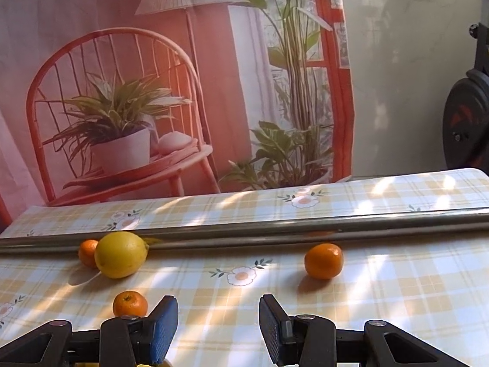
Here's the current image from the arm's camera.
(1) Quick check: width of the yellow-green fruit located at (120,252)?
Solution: 60 mm
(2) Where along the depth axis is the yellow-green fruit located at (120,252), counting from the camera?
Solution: 355 mm
